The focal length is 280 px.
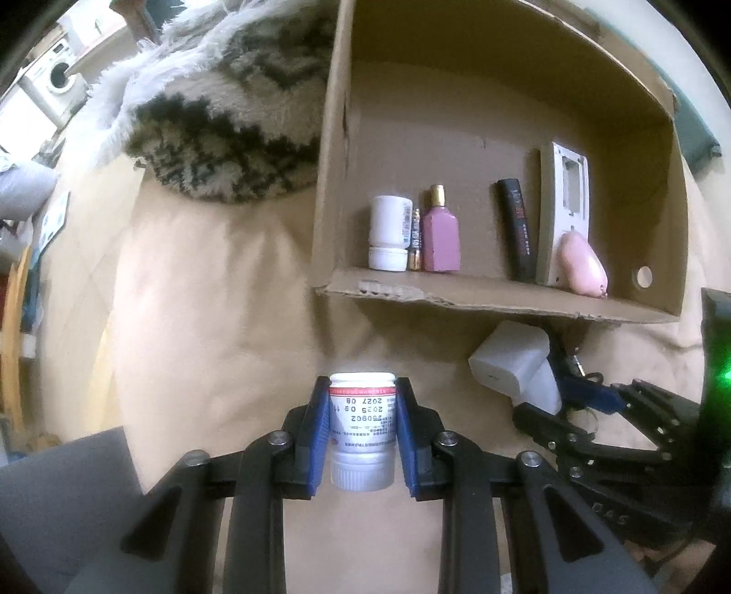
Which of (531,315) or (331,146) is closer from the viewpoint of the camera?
(331,146)

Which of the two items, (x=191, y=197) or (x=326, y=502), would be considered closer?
(x=326, y=502)

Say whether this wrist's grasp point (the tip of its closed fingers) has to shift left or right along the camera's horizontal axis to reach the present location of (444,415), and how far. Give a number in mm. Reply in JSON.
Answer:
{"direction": "right", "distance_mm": 53}

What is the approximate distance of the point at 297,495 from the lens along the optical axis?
65 millimetres

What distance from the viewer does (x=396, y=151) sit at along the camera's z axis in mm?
178

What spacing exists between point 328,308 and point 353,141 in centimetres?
12.0

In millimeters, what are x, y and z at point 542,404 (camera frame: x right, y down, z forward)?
(128, 67, 163)

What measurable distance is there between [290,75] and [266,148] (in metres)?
0.055

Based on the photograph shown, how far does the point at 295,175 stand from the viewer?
0.183m

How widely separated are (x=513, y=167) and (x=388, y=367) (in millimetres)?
184

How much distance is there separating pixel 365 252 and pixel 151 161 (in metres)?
0.206

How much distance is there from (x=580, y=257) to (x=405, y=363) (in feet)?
0.509

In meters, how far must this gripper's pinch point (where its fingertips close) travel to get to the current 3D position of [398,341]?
0.054

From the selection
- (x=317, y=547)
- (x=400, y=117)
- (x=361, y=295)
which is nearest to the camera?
(x=361, y=295)

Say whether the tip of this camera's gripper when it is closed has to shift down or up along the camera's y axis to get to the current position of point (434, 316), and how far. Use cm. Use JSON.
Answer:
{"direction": "up", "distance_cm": 3.1}

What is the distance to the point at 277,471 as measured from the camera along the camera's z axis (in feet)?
0.218

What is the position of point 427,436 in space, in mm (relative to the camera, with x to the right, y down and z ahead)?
(20, 39, 81)

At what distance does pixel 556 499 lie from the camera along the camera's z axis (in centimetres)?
4.9

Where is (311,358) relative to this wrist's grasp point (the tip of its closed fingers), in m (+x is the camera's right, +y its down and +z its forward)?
(-0.032, -0.005, 0.041)

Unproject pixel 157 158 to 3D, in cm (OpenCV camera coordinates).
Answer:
(-17.3, -12.7, 16.2)

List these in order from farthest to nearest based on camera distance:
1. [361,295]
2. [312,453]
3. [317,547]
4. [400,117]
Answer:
[400,117]
[317,547]
[361,295]
[312,453]

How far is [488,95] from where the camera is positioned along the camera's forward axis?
0.545 ft

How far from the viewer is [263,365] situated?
0.169m

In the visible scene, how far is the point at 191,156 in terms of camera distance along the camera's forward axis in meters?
0.163

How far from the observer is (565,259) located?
16.9 centimetres

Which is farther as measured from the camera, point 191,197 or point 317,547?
point 191,197

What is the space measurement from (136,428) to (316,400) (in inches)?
7.11
